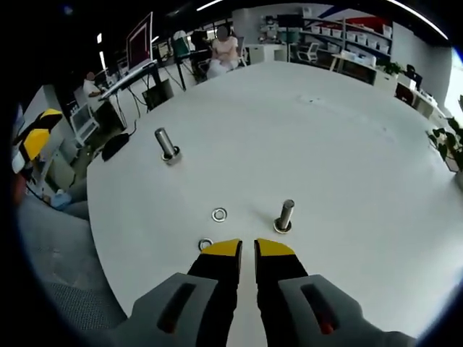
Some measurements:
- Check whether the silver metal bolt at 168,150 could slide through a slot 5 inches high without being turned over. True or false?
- true
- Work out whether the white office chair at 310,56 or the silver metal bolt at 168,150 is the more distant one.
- the white office chair
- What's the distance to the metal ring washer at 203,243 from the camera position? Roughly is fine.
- approx. 6 inches
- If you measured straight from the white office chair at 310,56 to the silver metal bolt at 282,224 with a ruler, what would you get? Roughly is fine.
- approx. 180 inches
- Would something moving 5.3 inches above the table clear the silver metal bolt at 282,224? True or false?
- true
